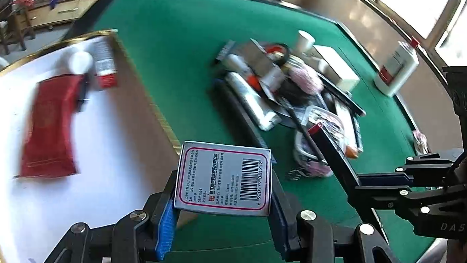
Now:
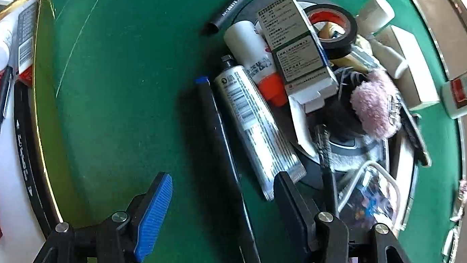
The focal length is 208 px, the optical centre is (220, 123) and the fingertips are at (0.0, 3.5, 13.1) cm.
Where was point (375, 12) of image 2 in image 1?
[302, 40]
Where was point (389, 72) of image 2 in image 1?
[314, 68]
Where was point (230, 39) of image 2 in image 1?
[227, 62]
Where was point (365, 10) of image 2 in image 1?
[297, 41]
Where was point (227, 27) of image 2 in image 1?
[224, 58]
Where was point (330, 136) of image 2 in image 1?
[290, 103]
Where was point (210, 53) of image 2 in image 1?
[218, 72]
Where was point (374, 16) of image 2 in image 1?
[301, 42]
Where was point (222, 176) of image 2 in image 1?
[238, 120]
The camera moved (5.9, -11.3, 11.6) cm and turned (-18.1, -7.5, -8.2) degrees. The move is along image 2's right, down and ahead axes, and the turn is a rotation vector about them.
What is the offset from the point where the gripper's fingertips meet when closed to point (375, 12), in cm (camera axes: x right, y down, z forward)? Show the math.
Match in image 1: (302, 40)
Lens distortion: too large to triangulate
Depth ~ 14.5 cm
Right of the camera ~ 15.9 cm
Down from the camera ~ -11.4 cm
From the fingertips = (right, down, depth) - fingertips = (15.9, -11.4, 14.5) - (0.0, 3.5, 13.1) = (15.9, -14.9, 1.4) cm
Is that point where the fingertips would close? no
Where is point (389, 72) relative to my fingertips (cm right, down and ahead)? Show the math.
Match in image 1: (314, 68)
Lens distortion: too large to triangulate
Depth ~ 14.9 cm
Right of the camera ~ 16.5 cm
Down from the camera ~ -5.0 cm
From the fingertips = (right, down, depth) - fingertips = (16.5, -5.0, 14.9) - (0.0, 3.5, 13.1) = (16.5, -8.5, 1.8) cm
Is that point where the fingertips would close? no
